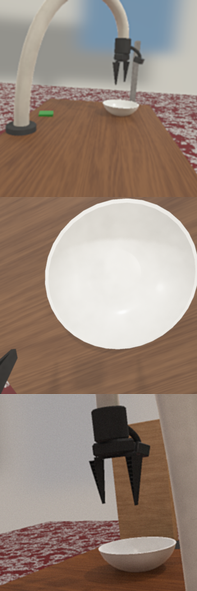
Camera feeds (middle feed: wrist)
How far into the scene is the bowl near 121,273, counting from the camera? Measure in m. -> ~0.211m
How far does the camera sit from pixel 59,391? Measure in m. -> ~0.268m
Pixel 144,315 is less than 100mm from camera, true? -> No
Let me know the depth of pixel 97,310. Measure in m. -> ~0.218m
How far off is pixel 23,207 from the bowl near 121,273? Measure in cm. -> ~12.9cm
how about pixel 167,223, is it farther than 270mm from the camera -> No
